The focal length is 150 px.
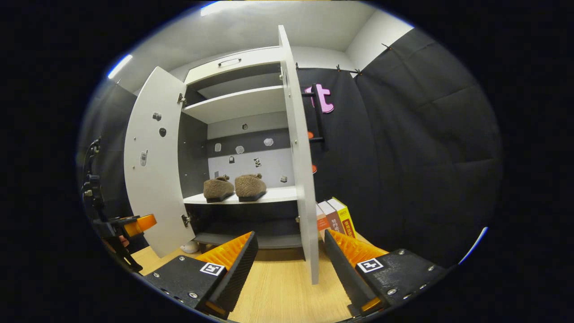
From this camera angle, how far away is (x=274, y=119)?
758 millimetres

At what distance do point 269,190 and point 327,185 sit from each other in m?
0.410

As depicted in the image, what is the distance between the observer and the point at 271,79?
633 mm

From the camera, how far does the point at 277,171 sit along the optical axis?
29.58 inches

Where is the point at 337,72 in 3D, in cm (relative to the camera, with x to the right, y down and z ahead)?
(43.4, -91.5, 93.7)

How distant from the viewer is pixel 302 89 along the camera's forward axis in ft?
2.961

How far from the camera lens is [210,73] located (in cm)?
46.1

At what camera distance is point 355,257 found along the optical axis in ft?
0.268

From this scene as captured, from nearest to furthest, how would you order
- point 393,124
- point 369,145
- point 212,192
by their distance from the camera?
point 212,192, point 393,124, point 369,145

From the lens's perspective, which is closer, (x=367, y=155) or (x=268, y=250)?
(x=268, y=250)

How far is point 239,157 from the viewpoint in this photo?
0.746m

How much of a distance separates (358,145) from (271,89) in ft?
2.255

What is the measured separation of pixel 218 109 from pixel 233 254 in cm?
69.9

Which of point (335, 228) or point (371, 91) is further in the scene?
point (371, 91)

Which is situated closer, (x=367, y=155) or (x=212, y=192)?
(x=212, y=192)

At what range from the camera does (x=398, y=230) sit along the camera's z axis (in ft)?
2.111

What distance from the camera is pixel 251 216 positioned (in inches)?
27.98

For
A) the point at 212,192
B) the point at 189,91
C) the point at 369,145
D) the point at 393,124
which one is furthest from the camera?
the point at 369,145

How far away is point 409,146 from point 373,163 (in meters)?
0.304

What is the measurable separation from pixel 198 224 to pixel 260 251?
1.063 ft

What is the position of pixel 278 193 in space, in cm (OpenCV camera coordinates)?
(-3.7, 12.4, 54.4)

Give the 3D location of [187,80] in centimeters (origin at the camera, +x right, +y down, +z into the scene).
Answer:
(-51.1, -48.8, 46.0)

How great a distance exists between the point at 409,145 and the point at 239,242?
94.4 cm
